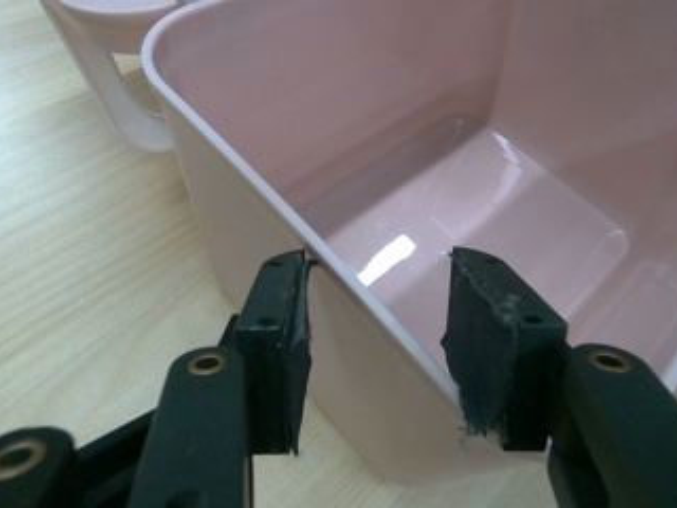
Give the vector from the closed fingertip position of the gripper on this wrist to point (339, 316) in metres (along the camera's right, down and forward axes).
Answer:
(-0.010, 0.006, -0.014)

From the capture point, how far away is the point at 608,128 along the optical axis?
0.256m

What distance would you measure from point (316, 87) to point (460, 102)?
14.1 centimetres

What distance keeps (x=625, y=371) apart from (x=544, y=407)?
13 millimetres

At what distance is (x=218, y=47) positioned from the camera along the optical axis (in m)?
0.151

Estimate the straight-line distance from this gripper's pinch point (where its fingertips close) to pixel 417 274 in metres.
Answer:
0.136

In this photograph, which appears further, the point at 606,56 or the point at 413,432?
the point at 606,56

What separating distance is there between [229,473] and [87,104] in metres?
0.304

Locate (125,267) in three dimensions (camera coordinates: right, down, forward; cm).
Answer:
(-10.7, 0.7, 23.2)

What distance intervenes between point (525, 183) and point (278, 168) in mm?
163

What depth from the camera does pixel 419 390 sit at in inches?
3.42

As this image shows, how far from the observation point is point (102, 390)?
7.84 inches

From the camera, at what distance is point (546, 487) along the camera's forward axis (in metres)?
0.196

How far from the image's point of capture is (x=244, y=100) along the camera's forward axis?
178 millimetres

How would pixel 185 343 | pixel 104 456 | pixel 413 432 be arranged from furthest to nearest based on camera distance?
pixel 185 343 → pixel 413 432 → pixel 104 456

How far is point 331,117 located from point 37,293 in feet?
0.540

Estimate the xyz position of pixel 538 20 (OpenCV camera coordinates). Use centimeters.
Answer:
(11.1, -13.0, 25.3)

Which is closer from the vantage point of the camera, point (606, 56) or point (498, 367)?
point (498, 367)

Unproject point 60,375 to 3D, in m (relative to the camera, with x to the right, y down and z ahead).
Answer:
(-0.122, 0.053, 0.201)

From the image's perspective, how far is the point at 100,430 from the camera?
0.191m

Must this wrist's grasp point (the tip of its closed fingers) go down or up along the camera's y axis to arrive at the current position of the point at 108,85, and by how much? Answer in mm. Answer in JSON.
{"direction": "up", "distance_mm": 78}

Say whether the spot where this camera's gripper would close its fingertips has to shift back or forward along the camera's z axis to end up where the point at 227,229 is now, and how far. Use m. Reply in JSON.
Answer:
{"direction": "forward", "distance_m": 0.039}

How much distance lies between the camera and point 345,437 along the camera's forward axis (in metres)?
0.197

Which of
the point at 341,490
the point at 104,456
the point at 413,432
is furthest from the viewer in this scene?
the point at 341,490

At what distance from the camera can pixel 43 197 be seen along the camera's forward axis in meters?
0.249

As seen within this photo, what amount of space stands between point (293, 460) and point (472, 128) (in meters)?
0.237

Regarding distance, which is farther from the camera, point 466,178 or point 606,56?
point 466,178
